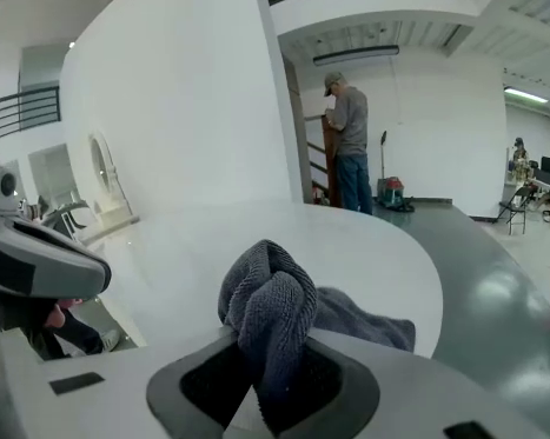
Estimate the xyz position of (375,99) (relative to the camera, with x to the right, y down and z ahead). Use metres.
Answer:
(1.582, -1.934, 2.377)

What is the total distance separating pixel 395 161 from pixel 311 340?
3332 mm

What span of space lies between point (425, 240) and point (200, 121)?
221.8 centimetres

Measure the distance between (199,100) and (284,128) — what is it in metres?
0.380

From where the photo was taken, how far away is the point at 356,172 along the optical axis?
1.666m

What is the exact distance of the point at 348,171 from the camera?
165.2 cm

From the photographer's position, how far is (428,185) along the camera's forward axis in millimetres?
2417

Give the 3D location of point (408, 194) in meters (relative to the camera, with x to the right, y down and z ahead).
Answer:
(2.245, -0.459, 2.632)

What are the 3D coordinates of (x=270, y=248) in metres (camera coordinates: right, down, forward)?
(-0.003, 0.018, 0.109)

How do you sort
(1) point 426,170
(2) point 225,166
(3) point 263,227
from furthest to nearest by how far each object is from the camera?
(1) point 426,170 > (2) point 225,166 > (3) point 263,227

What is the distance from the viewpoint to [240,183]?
0.667m

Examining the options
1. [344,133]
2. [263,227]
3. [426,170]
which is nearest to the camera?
[263,227]

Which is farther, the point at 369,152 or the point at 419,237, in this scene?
the point at 369,152

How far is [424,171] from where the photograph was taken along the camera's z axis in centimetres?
238.0

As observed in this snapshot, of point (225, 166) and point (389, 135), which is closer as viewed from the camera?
point (225, 166)

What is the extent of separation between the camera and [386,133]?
8.172 ft

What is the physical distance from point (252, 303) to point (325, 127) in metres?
1.979

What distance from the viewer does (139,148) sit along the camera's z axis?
35.37 inches

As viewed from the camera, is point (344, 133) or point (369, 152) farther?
point (369, 152)

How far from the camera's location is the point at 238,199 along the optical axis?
2.288ft

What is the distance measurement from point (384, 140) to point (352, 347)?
10.861ft

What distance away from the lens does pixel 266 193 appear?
24.95 inches

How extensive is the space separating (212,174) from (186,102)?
33.8cm
